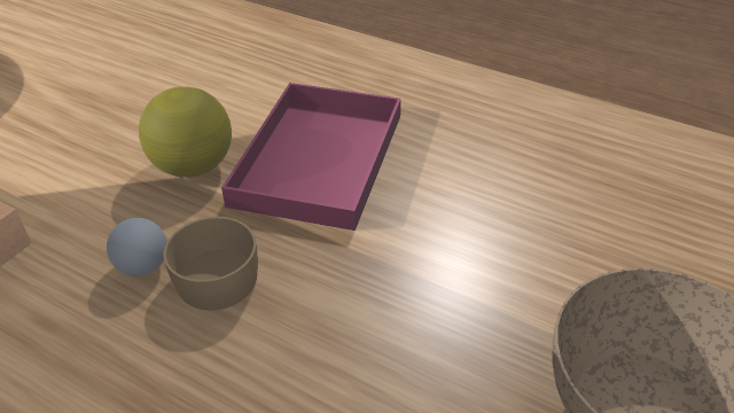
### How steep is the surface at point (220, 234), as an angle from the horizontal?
approx. 85°

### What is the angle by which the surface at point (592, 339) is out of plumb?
approx. 31°

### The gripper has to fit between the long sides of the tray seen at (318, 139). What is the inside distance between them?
approx. 3.9 inches

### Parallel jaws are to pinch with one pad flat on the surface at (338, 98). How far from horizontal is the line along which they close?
approx. 1°

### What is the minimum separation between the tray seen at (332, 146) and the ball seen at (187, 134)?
approx. 0.5 inches

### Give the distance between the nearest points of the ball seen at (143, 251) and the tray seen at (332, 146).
approx. 2.3 inches

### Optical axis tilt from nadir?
approx. 48°

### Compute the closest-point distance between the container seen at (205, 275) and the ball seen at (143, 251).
approx. 0.2 inches

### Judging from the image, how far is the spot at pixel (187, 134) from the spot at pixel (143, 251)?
approx. 4.0 inches

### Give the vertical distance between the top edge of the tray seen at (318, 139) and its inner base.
approx. 0.7 inches

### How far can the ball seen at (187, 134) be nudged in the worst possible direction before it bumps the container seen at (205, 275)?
approx. 2.5 inches

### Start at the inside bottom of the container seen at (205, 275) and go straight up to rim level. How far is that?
approx. 1.1 inches

